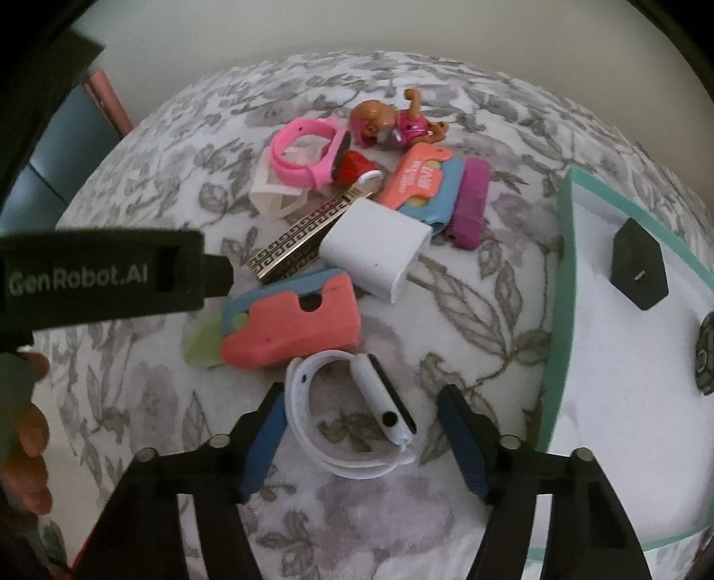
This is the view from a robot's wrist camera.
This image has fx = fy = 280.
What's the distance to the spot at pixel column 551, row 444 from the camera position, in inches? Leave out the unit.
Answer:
4.0
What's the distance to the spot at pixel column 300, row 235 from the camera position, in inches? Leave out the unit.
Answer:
5.4
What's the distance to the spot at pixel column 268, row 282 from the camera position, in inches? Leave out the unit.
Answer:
5.5
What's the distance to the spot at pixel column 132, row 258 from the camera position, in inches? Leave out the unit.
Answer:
1.8
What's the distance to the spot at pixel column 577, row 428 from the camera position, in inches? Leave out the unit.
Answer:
4.0
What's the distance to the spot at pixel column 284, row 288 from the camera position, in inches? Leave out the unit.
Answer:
5.1
